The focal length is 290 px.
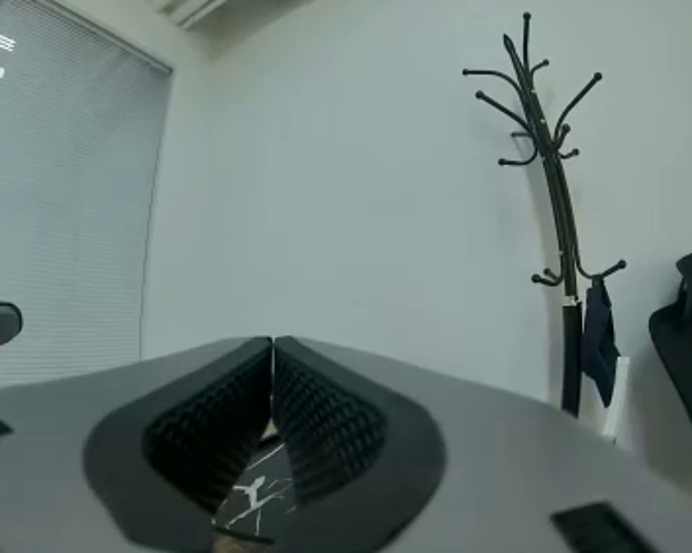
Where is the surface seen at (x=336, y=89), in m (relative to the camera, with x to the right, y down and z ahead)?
(-0.014, -0.848, 1.181)

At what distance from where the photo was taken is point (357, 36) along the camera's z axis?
1.123 m

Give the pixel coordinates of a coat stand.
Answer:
(561, 210)

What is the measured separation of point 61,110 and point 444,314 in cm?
183.9

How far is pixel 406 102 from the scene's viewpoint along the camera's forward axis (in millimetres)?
1057

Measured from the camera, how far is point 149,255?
1312mm

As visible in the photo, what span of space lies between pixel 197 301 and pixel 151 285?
268mm

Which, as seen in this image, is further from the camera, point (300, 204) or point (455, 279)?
point (300, 204)

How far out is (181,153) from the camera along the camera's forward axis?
1428mm

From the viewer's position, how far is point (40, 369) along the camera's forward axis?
0.857 metres

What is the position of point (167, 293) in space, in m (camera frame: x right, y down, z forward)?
(-0.922, 0.129, 1.400)

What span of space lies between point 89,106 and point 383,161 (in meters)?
1.451

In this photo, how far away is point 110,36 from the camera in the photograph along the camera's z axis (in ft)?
2.971

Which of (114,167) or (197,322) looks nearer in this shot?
(114,167)

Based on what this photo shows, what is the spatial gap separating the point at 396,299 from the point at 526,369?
482 mm

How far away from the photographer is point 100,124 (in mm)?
997

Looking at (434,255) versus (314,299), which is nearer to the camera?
(434,255)

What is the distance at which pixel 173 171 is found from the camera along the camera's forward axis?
4.566 ft
